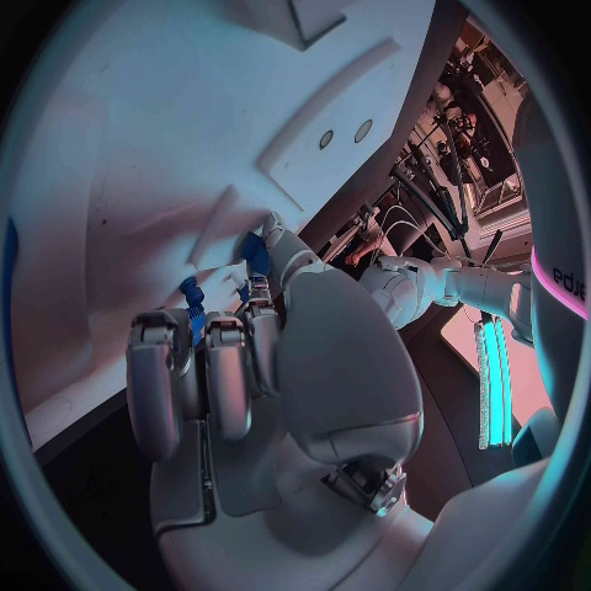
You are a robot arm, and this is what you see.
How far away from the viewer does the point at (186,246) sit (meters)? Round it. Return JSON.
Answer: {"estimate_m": 0.09}
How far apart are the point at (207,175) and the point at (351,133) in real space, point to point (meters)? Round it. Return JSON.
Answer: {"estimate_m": 0.11}
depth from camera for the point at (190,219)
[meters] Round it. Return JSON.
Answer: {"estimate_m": 0.08}
